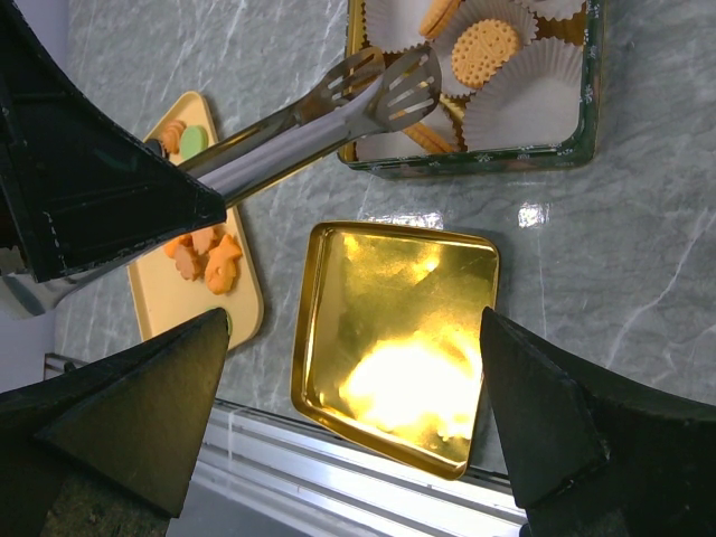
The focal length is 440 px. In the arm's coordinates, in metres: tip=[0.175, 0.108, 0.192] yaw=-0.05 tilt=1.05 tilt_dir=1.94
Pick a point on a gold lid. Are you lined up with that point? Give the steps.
Gold lid: at (397, 336)
Going straight down, the gripper lands at: (522, 302)
Offset right in the image ≈ -0.098 m
Offset up in the image ≈ -0.029 m
Image right, in the arm's axes = (cos(yaw), sin(yaw)) = (cos(-0.05), sin(-0.05)) = (0.999, -0.050)
Image up, in the arm's axes = (-sin(yaw), cos(yaw)) = (0.050, 0.999)
Move = offset right × image right + offset up × image up = -0.098 × (0.999, -0.050) + (-0.029) × (0.050, 0.999) = (-0.099, -0.024) m
Goal = tip + move = (0.175, 0.108) + (-0.099, -0.024) = (0.076, 0.084) m
Distance to move = √((-0.099)² + (-0.024)²) = 0.102 m
Lined up (within 0.02 m)? 0.102 ≥ 0.02, so no
